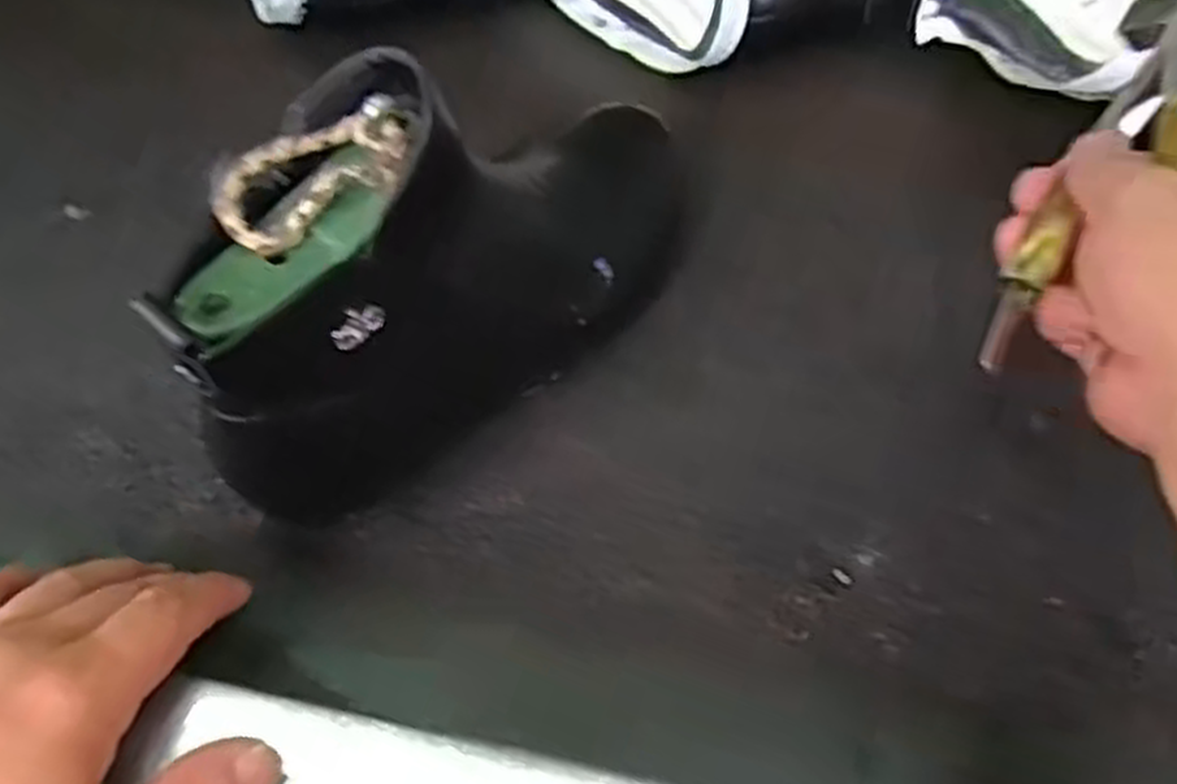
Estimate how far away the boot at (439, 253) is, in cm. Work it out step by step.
Edge pixels: (203, 435), (664, 124)
Real size ≈ 20.3 cm
Size in pixels = √((664 − 203)² + (435 − 124)²) = 556 px
Focal length ≈ 1040 px
Distance from the camera = focal length × real size ÷ size in pixels = 1040 × 20.3 ÷ 556 = 38.0 cm
